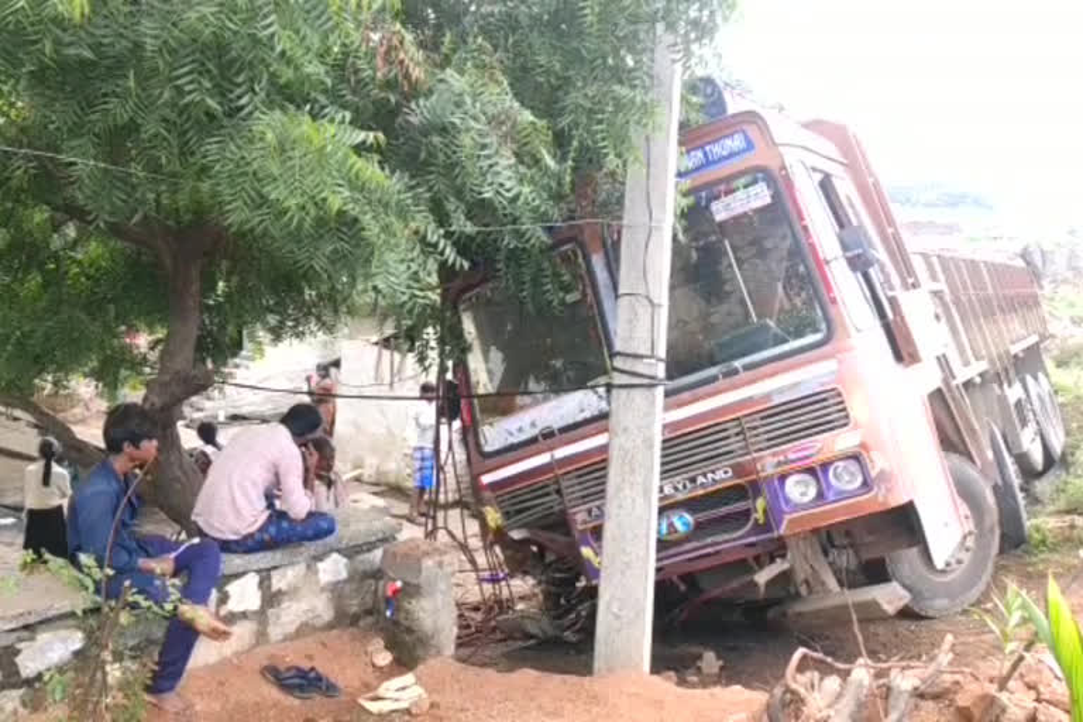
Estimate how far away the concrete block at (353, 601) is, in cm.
477.3
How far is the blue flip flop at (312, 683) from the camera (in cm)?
419.5
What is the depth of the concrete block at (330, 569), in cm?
466.8
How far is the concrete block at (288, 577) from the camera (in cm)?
446.5
